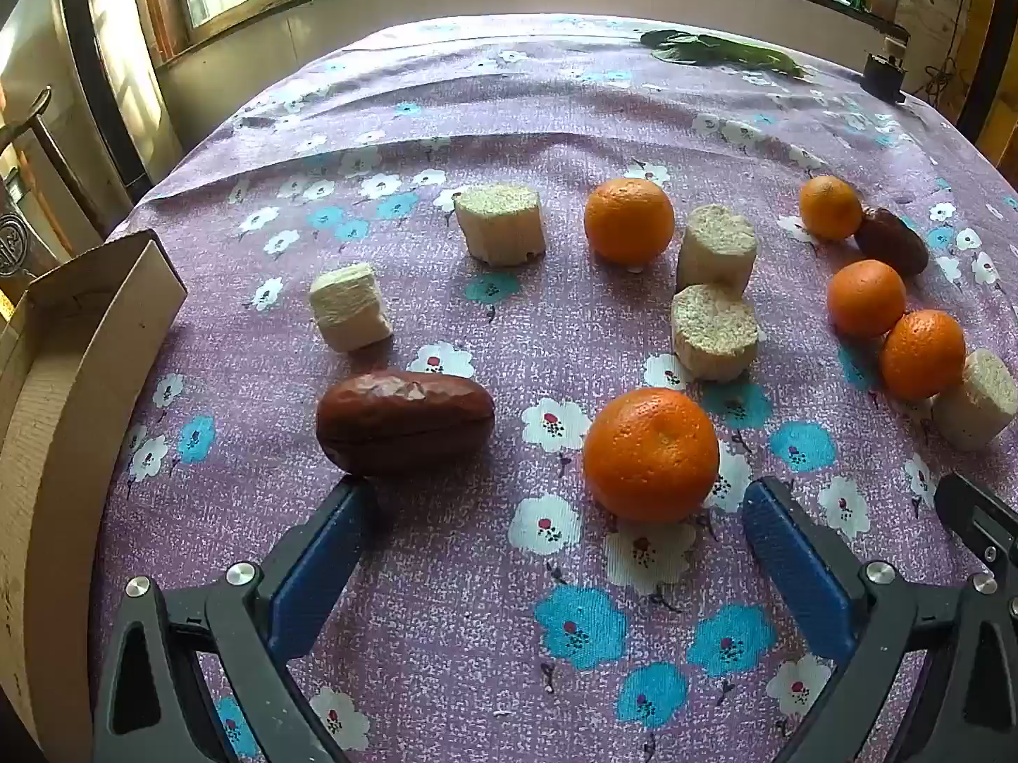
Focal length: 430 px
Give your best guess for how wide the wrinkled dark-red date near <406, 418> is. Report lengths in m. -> 0.027 m or so.
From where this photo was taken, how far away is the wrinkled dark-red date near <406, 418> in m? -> 0.101 m, roughly.
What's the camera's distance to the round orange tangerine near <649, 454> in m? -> Its depth is about 0.093 m.
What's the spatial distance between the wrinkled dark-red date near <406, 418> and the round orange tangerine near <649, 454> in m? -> That's roughly 0.059 m.
